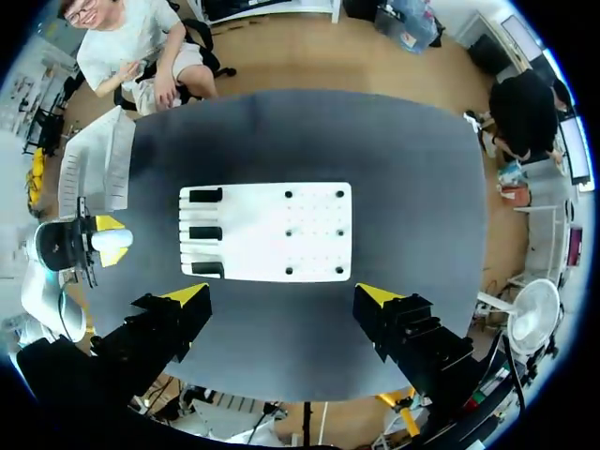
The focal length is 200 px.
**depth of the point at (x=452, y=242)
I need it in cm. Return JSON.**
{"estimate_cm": 30.0}

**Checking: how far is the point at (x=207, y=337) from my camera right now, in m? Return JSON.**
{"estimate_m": 0.326}

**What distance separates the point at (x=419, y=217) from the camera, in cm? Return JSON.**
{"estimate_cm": 30.5}

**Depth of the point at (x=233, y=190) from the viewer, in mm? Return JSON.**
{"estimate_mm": 317}

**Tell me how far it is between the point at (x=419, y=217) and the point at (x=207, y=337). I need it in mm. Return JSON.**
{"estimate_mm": 471}

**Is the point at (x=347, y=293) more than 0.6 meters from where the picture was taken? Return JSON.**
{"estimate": false}

